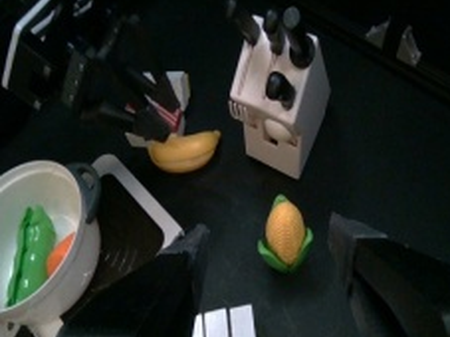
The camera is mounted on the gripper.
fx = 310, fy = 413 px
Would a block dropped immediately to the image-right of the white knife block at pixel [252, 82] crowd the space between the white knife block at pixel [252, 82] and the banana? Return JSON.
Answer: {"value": "no"}
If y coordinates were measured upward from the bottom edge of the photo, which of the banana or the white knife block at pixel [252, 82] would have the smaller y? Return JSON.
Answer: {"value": "the banana"}
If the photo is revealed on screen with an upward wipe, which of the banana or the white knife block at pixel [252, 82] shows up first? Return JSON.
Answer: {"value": "the banana"}
